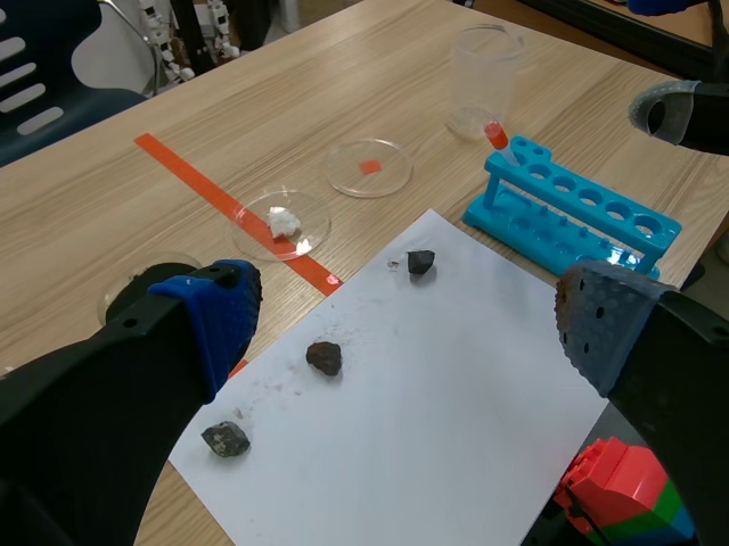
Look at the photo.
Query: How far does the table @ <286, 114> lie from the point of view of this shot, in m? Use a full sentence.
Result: In this image, the depth of the table @ <286, 114> is roughly 0.532 metres.
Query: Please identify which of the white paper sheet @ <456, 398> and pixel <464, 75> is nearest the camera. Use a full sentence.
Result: Weighing the white paper sheet @ <456, 398> against pixel <464, 75> for camera distance, the nearer is the white paper sheet @ <456, 398>.
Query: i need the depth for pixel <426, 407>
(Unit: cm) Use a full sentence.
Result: In camera coordinates, pixel <426, 407> has a depth of 31.3 centimetres.
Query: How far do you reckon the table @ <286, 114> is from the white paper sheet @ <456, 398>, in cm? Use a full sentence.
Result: The distance separating the table @ <286, 114> and the white paper sheet @ <456, 398> is roughly 39.0 centimetres.
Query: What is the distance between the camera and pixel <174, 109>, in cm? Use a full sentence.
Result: The distance from the camera to pixel <174, 109> is 54.1 centimetres.
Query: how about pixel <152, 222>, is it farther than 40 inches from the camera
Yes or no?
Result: No
